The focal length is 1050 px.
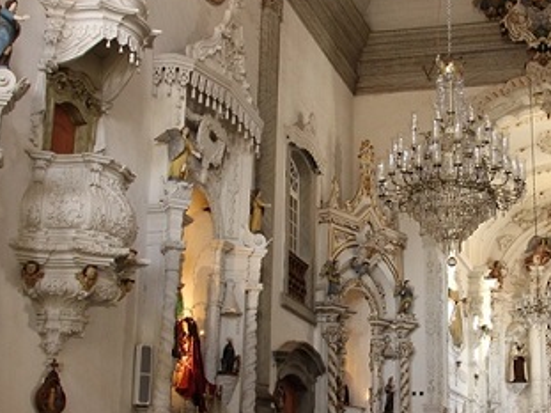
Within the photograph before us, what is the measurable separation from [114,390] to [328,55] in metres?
9.26

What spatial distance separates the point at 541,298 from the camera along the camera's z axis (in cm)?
2818

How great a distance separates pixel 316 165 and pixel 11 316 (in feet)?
28.6

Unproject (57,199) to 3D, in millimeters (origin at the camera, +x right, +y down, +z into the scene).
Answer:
(-1785, -57, 8897)

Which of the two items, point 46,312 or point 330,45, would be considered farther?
point 330,45

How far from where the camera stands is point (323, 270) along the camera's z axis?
17.0 meters

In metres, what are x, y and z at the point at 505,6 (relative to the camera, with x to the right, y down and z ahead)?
(4.10, -3.58, 18.47)

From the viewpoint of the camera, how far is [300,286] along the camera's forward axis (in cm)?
1627

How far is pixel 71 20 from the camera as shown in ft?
30.9

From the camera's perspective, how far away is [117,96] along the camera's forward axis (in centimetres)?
1047

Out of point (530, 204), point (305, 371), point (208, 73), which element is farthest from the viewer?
point (530, 204)

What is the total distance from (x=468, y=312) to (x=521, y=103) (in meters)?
8.13

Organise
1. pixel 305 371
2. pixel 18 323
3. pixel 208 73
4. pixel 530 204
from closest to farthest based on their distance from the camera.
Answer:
pixel 18 323 → pixel 208 73 → pixel 305 371 → pixel 530 204

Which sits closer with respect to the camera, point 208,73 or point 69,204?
point 69,204

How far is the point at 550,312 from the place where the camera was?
92.6 feet

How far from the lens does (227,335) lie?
12322 millimetres

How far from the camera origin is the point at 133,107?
10903mm

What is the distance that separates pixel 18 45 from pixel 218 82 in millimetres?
3211

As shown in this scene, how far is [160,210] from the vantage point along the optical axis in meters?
11.0

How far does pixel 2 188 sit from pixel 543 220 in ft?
72.3

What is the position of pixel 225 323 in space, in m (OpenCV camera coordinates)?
(-0.57, 1.37, 12.38)

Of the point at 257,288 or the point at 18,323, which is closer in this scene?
the point at 18,323

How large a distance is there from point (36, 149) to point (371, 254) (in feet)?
30.1
